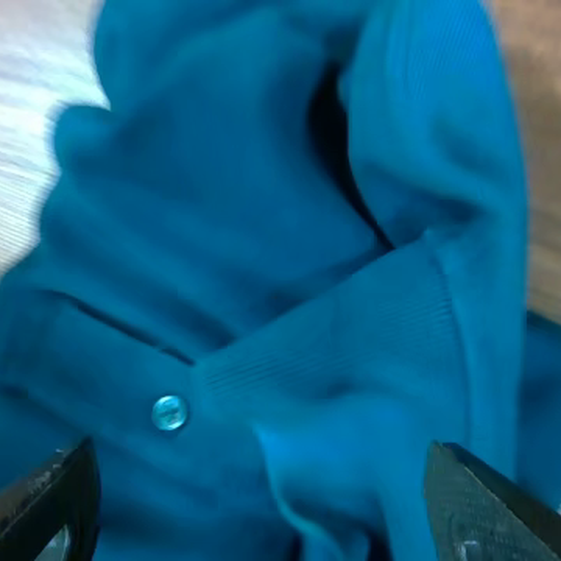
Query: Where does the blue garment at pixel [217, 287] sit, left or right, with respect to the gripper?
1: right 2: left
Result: 2
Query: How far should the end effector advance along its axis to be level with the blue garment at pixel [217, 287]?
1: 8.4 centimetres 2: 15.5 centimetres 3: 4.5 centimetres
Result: 1
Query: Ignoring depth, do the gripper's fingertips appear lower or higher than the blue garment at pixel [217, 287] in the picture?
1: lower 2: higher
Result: 1
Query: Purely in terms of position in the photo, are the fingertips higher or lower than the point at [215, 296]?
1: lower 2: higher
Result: 1
